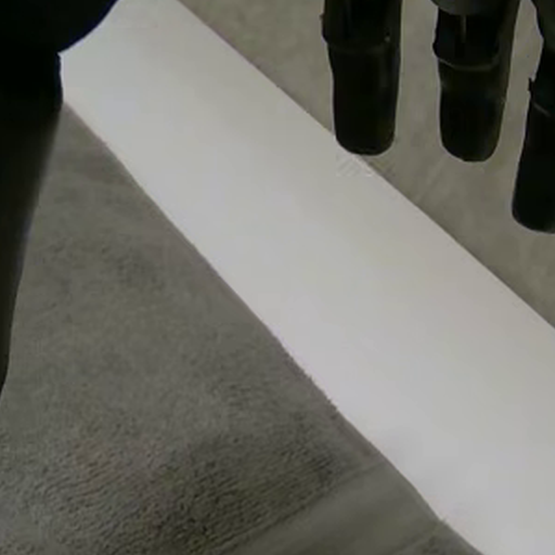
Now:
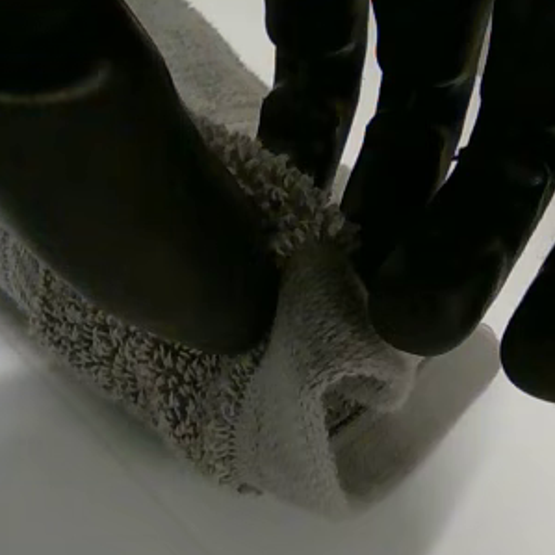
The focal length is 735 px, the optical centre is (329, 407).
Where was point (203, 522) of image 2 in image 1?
out of view
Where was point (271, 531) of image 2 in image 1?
out of view
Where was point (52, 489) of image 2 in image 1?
out of view
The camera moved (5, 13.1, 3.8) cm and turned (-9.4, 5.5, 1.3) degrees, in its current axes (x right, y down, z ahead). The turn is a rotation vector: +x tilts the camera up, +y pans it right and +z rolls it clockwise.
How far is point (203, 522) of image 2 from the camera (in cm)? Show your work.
Same point in image 1: out of view, so can't triangulate
Depth by eye ≈ 15.0 cm
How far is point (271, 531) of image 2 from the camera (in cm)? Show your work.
Same point in image 1: out of view, so can't triangulate
Depth by eye ≈ 15.9 cm
